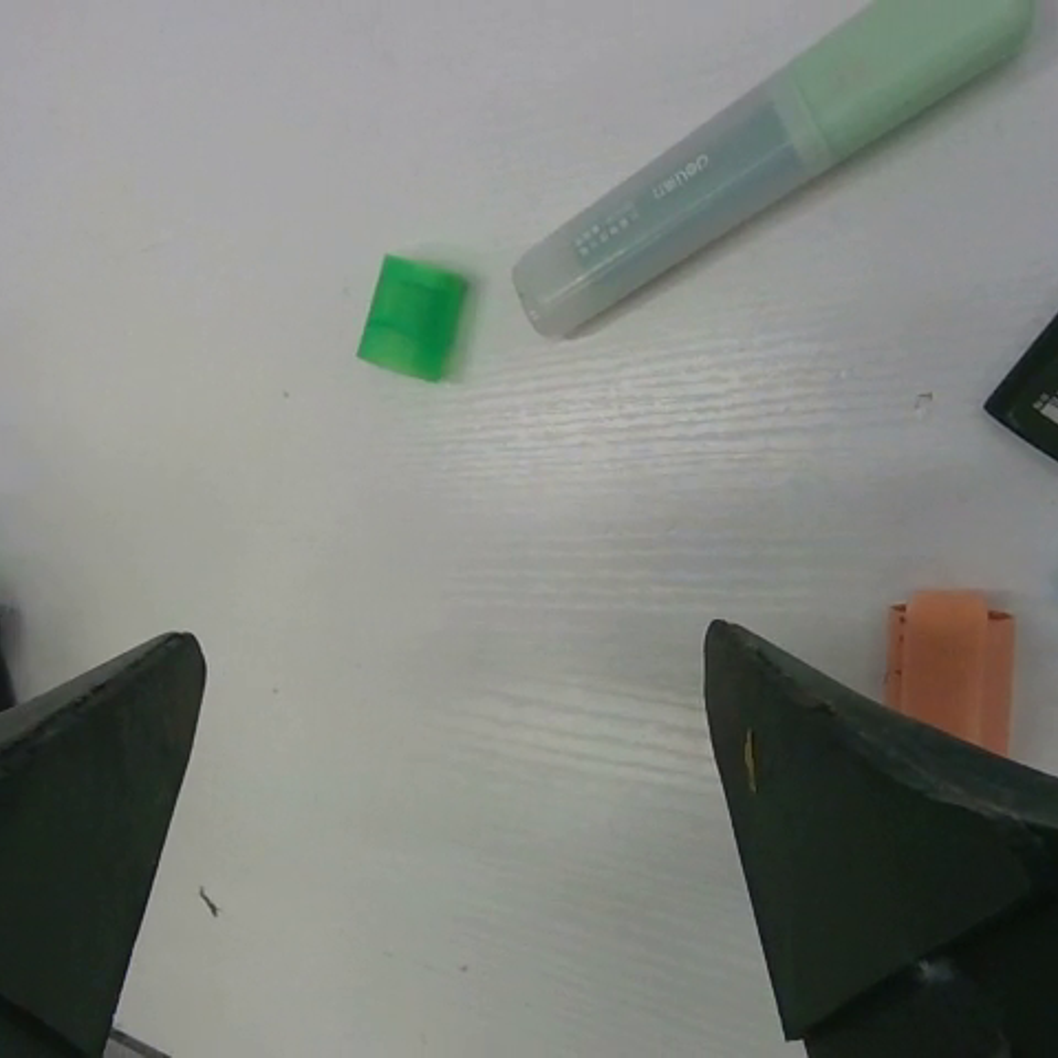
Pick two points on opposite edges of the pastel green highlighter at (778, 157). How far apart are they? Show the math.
True size ≈ 2.4 cm
Endpoints: (742, 98), (799, 190)
Size in pixels = √((799 − 742)² + (190 − 98)²) = 108 px
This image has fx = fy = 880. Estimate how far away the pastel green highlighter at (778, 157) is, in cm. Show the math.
Distance = focal length × true size / size in pixels = 880 × 2.4 / 108 = 19.6 cm
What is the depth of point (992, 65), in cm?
17.3
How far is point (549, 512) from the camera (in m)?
0.23
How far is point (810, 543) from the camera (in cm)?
19.9
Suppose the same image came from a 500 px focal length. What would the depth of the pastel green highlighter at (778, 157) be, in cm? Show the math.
Distance = focal length × true size / size in pixels = 500 × 2.4 / 108 = 11.1 cm
